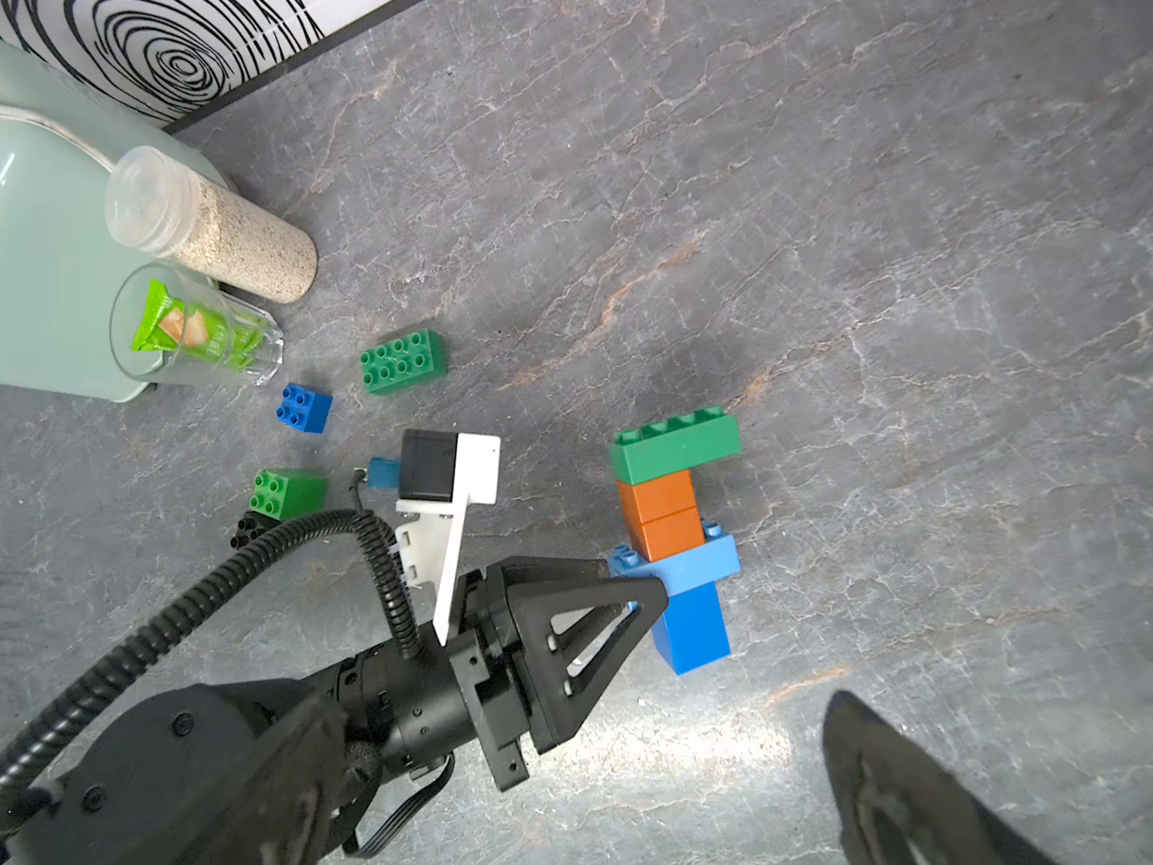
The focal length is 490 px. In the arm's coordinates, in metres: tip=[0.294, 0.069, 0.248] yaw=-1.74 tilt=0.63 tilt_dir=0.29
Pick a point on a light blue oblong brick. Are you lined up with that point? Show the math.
Light blue oblong brick: at (705, 566)
Going straight down, the gripper lands at: (700, 555)
Gap right in the picture ≈ 0.009 m
Gap up in the picture ≈ 0.003 m
Picture right, in the arm's axes = (cos(yaw), sin(yaw)) = (cos(-1.74), sin(-1.74)) = (-0.168, -0.986)
Picture up, in the arm's axes = (-sin(yaw), cos(yaw)) = (0.986, -0.168)
Move = gap right × picture right + gap up × picture up = 0.009 × (-0.168, -0.986) + 0.003 × (0.986, -0.168) = (0.001, -0.009) m
New position = tip + move = (0.294, 0.069) + (0.001, -0.009) = (0.295, 0.060) m
Distance to move = √(0.001² + (-0.009)²) = 0.009 m
Lined up (within 0.02 m)? 0.009 < 0.02, so yes
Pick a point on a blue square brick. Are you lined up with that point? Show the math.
Blue square brick: at (696, 629)
Going straight down, the gripper lands at: (700, 555)
Gap right in the picture ≈ 0.003 m
Gap up in the picture ≈ -0.029 m
Picture right, in the arm's axes = (cos(yaw), sin(yaw)) = (cos(-1.74), sin(-1.74)) = (-0.168, -0.986)
Picture up, in the arm's axes = (-sin(yaw), cos(yaw)) = (0.986, -0.168)
Move = gap right × picture right + gap up × picture up = 0.003 × (-0.168, -0.986) + (-0.029) × (0.986, -0.168) = (-0.029, 0.002) m
New position = tip + move = (0.294, 0.069) + (-0.029, 0.002) = (0.265, 0.071) m
Distance to move = √((-0.029)² + 0.002²) = 0.029 m
Lined up (within 0.02 m)? 0.029 ≥ 0.02, so no
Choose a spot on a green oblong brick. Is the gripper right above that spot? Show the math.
Green oblong brick: at (676, 452)
Going straight down, the gripper lands at: (700, 555)
Gap right in the picture ≈ -0.004 m
Gap up in the picture ≈ 0.058 m
Picture right, in the arm's axes = (cos(yaw), sin(yaw)) = (cos(-1.74), sin(-1.74)) = (-0.168, -0.986)
Picture up, in the arm's axes = (-sin(yaw), cos(yaw)) = (0.986, -0.168)
Move = gap right × picture right + gap up × picture up = -0.004 × (-0.168, -0.986) + 0.058 × (0.986, -0.168) = (0.058, -0.006) m
New position = tip + move = (0.294, 0.069) + (0.058, -0.006) = (0.352, 0.063) m
Distance to move = √(0.058² + (-0.006)²) = 0.058 m
Lined up (within 0.02 m)? 0.058 ≥ 0.02, so no
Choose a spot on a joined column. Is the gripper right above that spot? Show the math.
Joined column: at (676, 532)
Going straight down, the gripper lands at: (700, 555)
Gap right in the picture ≈ -0.005 m
Gap up in the picture ≈ 0.021 m
Picture right, in the arm's axes = (cos(yaw), sin(yaw)) = (cos(-1.74), sin(-1.74)) = (-0.168, -0.986)
Picture up, in the arm's axes = (-sin(yaw), cos(yaw)) = (0.986, -0.168)
Move = gap right × picture right + gap up × picture up = -0.005 × (-0.168, -0.986) + 0.021 × (0.986, -0.168) = (0.022, 0.001) m
New position = tip + move = (0.294, 0.069) + (0.022, 0.001) = (0.316, 0.070) m
Distance to move = √(0.022² + 0.001²) = 0.022 m
Lined up (within 0.02 m)? 0.022 ≥ 0.02, so no
